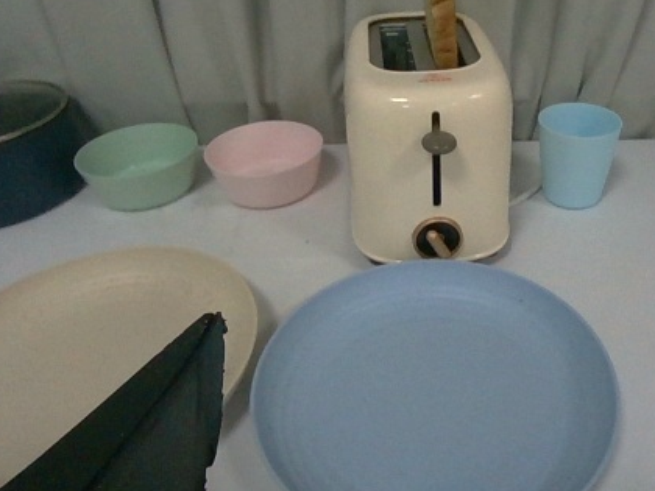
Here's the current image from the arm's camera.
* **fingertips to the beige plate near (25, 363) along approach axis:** 23.2 centimetres
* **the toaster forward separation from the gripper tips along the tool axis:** 33.2 centimetres
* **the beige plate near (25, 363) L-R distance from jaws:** 27.4 centimetres left
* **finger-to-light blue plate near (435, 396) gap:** 32.7 centimetres
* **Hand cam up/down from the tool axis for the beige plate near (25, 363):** down
